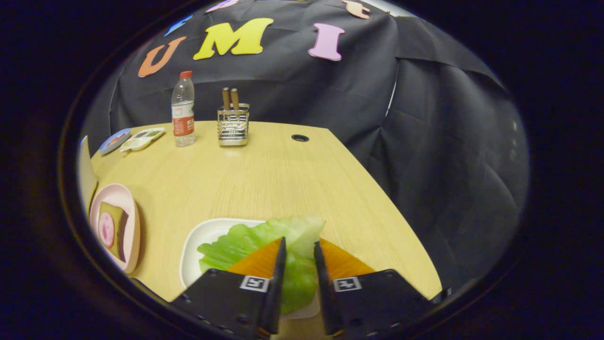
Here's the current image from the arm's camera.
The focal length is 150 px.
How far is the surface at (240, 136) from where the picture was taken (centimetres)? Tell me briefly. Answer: Looks like 34.6 cm.
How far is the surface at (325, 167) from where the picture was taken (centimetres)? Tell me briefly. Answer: Looks like 35.5 cm.
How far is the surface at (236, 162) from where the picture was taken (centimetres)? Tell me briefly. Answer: Looks like 30.0 cm.
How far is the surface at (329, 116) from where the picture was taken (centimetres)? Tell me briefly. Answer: Looks like 74.4 cm.
